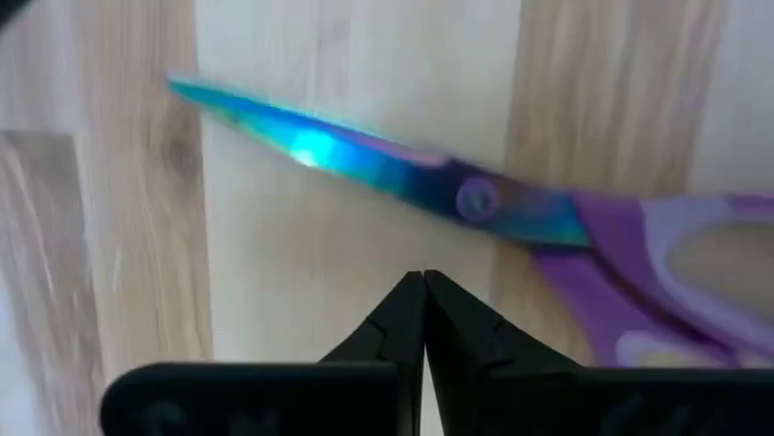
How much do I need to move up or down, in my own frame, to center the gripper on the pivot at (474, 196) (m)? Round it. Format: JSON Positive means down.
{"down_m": -0.03}
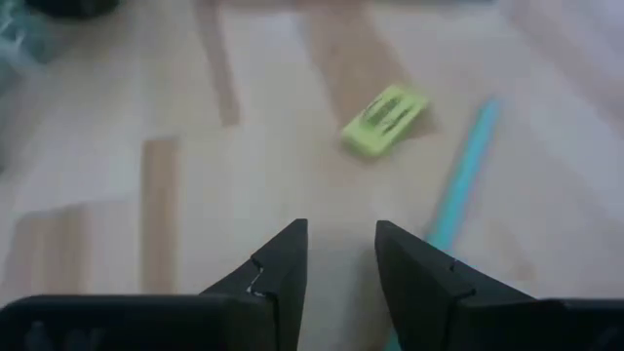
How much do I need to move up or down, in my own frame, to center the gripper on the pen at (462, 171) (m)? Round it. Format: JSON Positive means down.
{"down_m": -0.01}
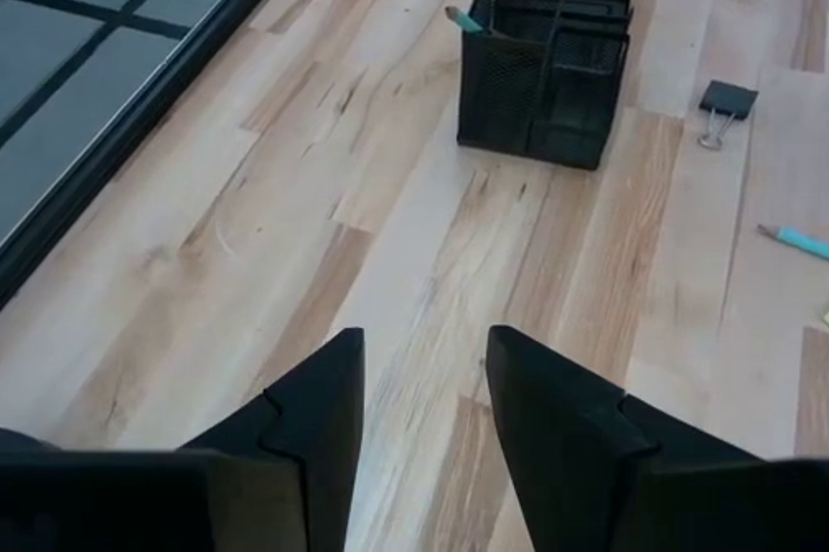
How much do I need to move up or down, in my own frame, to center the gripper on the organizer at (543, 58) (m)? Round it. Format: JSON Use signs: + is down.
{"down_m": -0.06}
